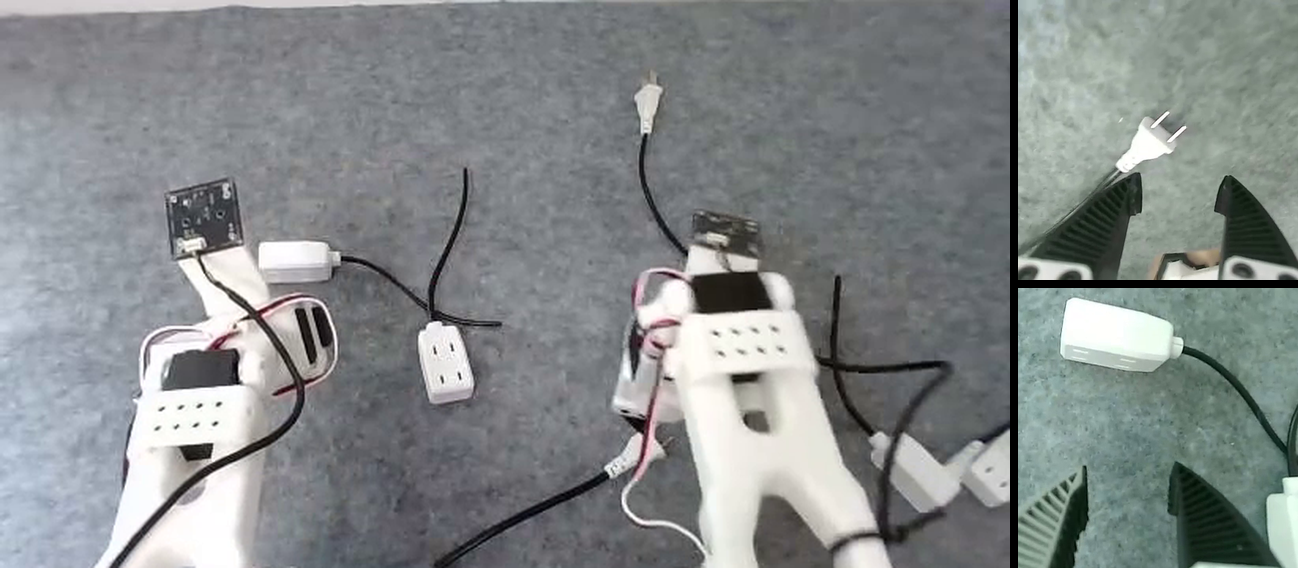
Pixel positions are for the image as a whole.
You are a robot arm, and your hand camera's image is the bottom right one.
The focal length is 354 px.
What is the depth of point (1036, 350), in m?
0.180
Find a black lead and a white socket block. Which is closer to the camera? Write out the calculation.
Black lead: pixel (1242, 394), depth ≈ 18.5 cm
White socket block: pixel (1116, 348), depth ≈ 15.6 cm
Comparison: 15.6 < 18.5
Answer: white socket block
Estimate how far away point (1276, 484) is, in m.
0.182
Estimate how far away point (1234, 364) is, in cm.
19.1
